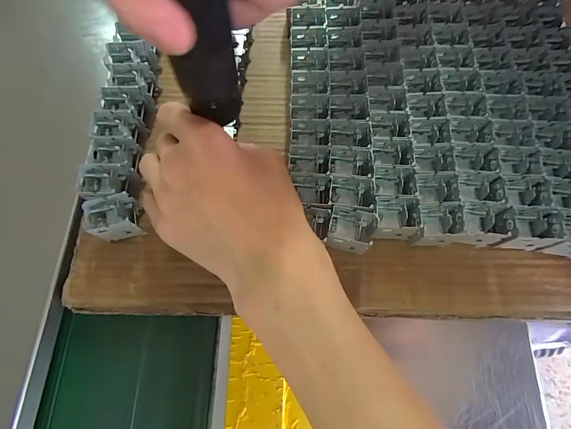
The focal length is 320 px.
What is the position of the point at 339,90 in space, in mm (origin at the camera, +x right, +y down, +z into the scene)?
(45, -104, 267)

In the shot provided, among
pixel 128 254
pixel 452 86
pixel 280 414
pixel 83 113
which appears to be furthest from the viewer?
pixel 83 113

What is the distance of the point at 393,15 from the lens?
0.920ft

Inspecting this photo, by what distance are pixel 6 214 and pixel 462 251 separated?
1.582ft

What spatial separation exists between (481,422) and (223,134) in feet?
0.83

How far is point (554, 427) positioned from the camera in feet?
2.69

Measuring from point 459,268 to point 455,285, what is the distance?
13mm

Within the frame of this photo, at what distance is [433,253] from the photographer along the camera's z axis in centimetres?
23.8

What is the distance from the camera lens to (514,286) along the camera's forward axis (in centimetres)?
22.9

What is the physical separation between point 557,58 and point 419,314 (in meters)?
0.24

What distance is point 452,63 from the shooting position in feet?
0.88

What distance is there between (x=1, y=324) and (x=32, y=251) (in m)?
0.09

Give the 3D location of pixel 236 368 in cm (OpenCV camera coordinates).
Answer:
(-3.5, 10.9, 22.5)

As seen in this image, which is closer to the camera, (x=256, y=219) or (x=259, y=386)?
(x=256, y=219)

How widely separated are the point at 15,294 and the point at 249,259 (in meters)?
0.36

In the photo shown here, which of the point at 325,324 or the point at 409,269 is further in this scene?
the point at 409,269

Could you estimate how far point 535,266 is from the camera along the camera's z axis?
0.23m

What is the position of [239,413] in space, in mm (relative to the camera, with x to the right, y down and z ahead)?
(-31, 135, 216)

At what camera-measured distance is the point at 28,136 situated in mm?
375

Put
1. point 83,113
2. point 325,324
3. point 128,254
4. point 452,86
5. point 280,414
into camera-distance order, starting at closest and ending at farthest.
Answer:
point 325,324
point 280,414
point 128,254
point 452,86
point 83,113

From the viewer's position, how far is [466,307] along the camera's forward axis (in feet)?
0.74

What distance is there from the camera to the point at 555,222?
0.714ft
